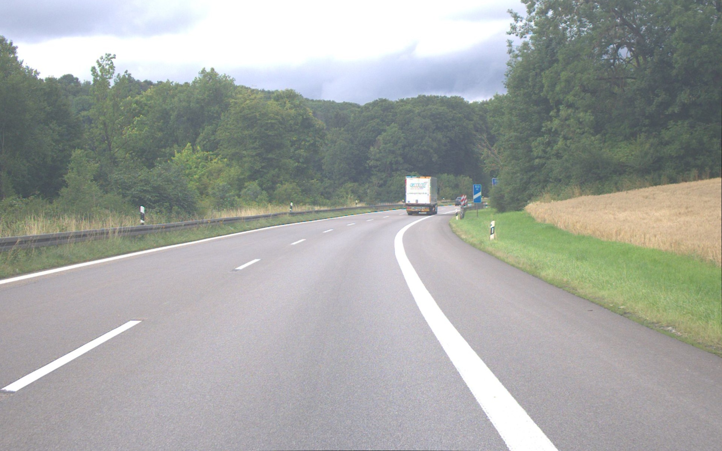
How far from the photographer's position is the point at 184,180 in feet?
205

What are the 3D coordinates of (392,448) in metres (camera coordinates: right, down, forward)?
(0.21, 1.43, 8.11)

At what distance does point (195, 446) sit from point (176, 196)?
52.3m

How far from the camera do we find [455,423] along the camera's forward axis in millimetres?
9042

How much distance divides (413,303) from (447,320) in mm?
2672

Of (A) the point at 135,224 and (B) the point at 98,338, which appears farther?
(A) the point at 135,224

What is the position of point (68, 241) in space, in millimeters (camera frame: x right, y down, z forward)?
(-7180, 507, 31908)

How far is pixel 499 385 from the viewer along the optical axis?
1097cm

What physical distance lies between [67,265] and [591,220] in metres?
32.4

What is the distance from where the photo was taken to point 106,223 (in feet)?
130

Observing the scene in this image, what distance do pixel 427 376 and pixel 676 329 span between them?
5524 millimetres

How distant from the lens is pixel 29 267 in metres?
26.6

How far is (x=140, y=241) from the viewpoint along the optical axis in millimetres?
38982

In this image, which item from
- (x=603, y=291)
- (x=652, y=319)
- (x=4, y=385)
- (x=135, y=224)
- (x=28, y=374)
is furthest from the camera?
(x=135, y=224)

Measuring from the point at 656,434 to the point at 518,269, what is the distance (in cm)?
2055

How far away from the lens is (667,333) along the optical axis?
15590mm

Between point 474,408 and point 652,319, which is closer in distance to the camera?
point 474,408

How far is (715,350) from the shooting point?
13.7 m

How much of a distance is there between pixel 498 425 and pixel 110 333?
6.93 meters

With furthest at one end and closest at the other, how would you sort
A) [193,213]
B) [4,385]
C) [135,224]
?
1. [193,213]
2. [135,224]
3. [4,385]

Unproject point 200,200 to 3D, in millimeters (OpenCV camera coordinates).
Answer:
(-7590, -968, 61954)

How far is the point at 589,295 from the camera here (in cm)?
2136

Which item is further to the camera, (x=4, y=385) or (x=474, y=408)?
(x=4, y=385)
